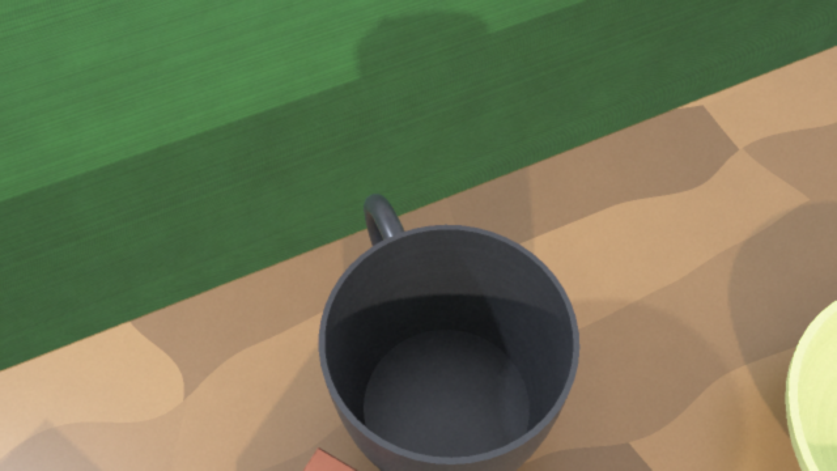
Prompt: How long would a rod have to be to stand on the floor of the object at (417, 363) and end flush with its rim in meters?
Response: 0.077 m

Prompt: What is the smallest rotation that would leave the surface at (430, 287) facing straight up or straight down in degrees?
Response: 83°

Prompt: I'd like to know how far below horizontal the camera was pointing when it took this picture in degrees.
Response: 57°

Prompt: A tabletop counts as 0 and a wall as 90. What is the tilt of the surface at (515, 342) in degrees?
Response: 78°

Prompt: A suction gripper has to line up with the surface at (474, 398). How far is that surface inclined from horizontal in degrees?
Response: 0°

